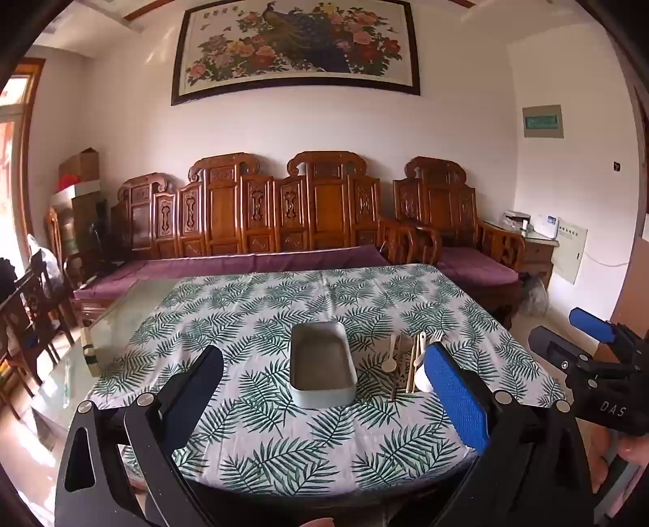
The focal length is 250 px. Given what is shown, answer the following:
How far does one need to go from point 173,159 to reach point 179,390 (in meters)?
1.929

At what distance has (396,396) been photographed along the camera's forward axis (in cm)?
43.1

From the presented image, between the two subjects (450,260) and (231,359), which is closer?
(231,359)

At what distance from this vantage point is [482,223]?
1560 mm

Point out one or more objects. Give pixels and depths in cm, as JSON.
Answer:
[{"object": "table", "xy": [243, 454], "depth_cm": 31.3}, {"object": "pale grey-green rectangular box", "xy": [323, 365], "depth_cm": 51.8}]

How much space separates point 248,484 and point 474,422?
365mm

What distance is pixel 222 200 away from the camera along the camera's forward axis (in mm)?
1521

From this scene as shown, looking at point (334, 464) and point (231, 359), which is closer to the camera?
point (334, 464)

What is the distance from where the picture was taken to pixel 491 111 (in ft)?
4.625

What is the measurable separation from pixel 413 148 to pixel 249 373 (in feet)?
5.702

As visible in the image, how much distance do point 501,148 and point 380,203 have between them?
1.304m

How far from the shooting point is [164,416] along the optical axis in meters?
0.060

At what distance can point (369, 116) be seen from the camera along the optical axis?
1447 millimetres

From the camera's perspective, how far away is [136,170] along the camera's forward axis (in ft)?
4.610

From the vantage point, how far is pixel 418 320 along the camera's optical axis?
2.195 ft

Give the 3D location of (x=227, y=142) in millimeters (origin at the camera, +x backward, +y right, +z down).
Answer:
(-1443, -659, -912)

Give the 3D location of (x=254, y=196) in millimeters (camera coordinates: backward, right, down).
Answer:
(-1537, -456, -523)

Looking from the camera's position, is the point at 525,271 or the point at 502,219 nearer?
the point at 525,271
